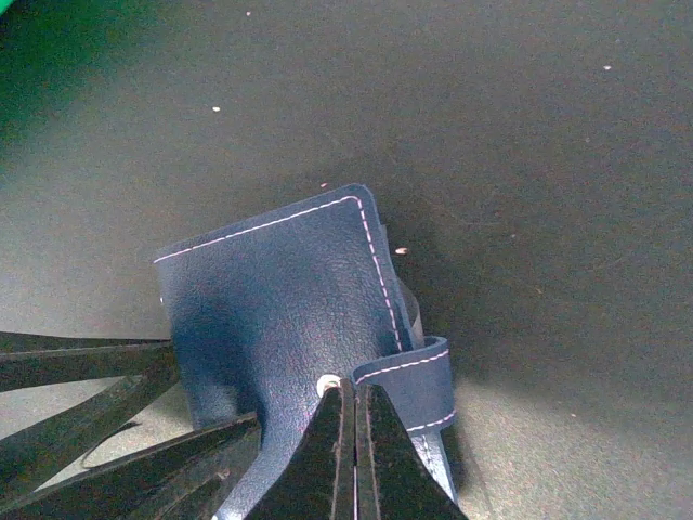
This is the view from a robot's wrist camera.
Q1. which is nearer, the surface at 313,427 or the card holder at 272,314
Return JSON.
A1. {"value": "surface at 313,427"}

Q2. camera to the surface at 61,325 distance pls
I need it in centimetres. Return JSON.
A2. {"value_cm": 16.9}

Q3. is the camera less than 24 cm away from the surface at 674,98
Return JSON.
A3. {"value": true}

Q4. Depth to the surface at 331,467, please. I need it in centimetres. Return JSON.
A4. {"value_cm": 6.3}

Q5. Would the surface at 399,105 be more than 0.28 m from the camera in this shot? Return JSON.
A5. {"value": false}

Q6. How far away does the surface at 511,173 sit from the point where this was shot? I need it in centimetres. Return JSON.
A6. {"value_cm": 11.7}

